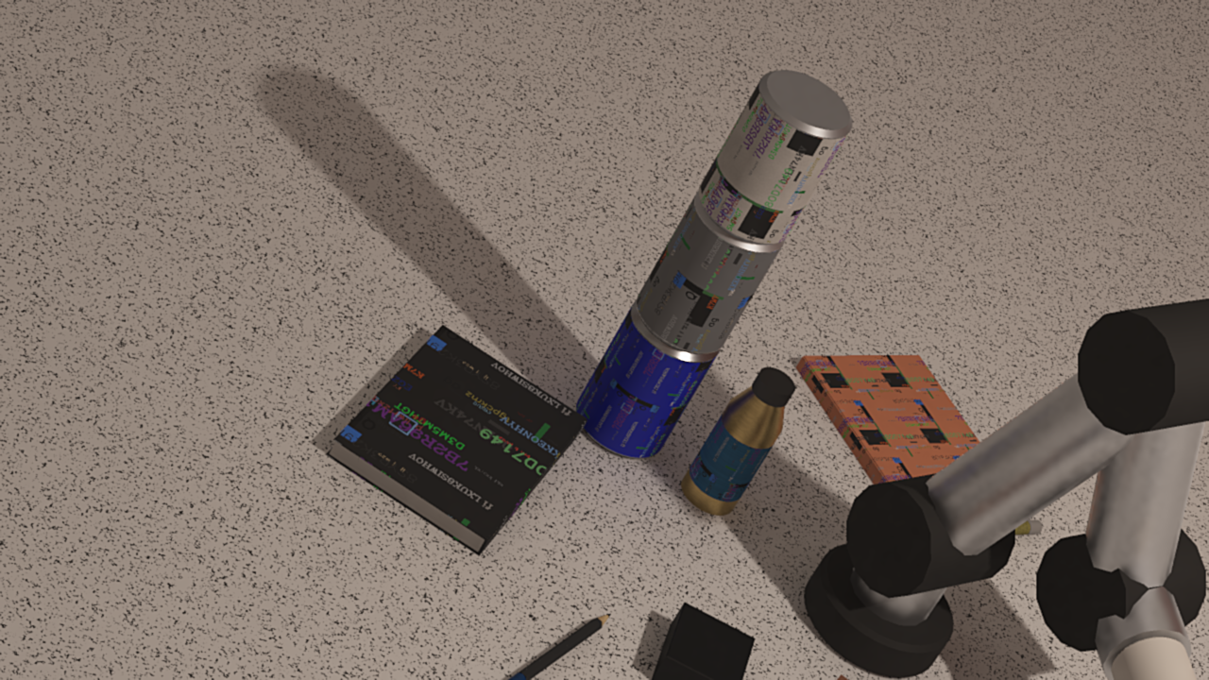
Range to the can located at <639, 390>? Reply in plain English.
The can located at <639, 390> is at a depth of 2.60 m.

how about the book located at <889, 413>, is it farther than 5 m from the camera
True or false?
false

Point <893, 521> is how far from the camera? Reply in plain English.
Point <893, 521> appears at a camera distance of 2.52 m.

Checking: how far is point <630, 462> from my camera right now? Reply in plain English.
Measured from the camera, point <630, 462> is 2.64 m away.

Determine whether point <477, 419> is positioned farther from the camera than point <686, 97>. True or false?
false

what depth is point <878, 653> at
Reply in plain English.
Relative to the camera, point <878, 653> sits at a depth of 2.55 m.

What's the straight distance from the can located at <639, 390> over to the book located at <889, 413>? Reply in plain English.
The Euclidean distance from the can located at <639, 390> to the book located at <889, 413> measures 0.30 m.

